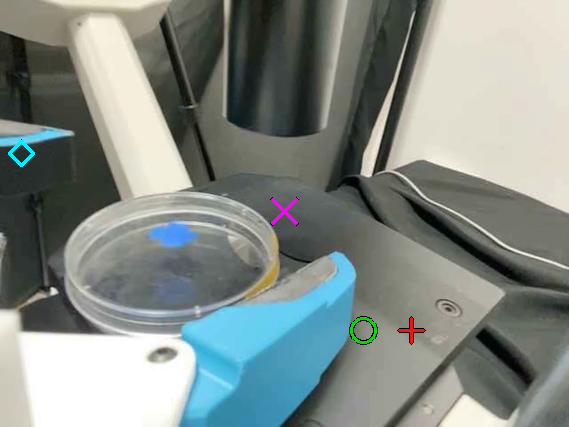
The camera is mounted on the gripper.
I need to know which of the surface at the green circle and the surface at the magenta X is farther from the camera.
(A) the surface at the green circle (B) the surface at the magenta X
B

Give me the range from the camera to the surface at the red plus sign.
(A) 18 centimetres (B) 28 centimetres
A

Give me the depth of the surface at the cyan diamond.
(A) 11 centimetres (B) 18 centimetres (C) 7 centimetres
B

